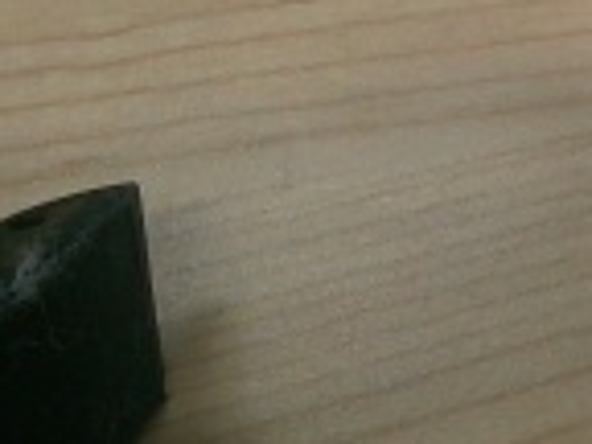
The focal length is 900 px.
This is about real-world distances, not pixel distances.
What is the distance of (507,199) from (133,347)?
4.5cm

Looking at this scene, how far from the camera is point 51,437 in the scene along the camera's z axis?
75mm

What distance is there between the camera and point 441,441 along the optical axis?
0.095 metres

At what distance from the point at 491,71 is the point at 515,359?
0.123ft

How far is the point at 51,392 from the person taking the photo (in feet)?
0.247

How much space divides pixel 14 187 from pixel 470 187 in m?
0.055

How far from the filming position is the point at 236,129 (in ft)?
0.379

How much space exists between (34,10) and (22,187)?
1.04 inches

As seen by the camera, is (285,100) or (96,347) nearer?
(96,347)

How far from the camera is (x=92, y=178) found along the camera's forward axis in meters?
0.117

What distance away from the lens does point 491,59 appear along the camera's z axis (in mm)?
112

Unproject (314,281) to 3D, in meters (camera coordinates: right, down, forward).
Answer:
(0.003, 0.007, 0.106)

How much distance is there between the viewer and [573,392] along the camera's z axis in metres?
0.094

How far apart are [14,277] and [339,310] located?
4.0 centimetres

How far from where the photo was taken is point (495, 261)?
10.1cm

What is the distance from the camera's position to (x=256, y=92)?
11.7 cm

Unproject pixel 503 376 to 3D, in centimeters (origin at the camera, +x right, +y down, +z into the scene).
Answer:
(2.3, 1.7, 9.6)

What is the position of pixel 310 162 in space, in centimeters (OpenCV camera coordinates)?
(0.2, -0.7, 11.2)
